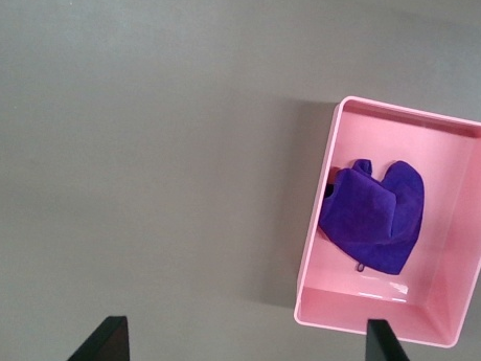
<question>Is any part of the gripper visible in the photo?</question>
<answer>Yes, at the bottom edge.</answer>
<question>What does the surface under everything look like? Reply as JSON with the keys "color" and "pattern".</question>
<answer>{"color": "grey", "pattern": "plain"}</answer>
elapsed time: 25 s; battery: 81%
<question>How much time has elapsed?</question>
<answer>25 s</answer>
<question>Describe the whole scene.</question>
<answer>A pink, open-topped bin sits on a plain grey surface at the right side of the view. Inside it is a soft purple fabric item, possibly a mitt or small pouch. Two dark gripper fingers show at the bottom edge, and the left side of the surface is empty.</answer>
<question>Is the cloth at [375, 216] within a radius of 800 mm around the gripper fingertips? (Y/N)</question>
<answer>Y.</answer>
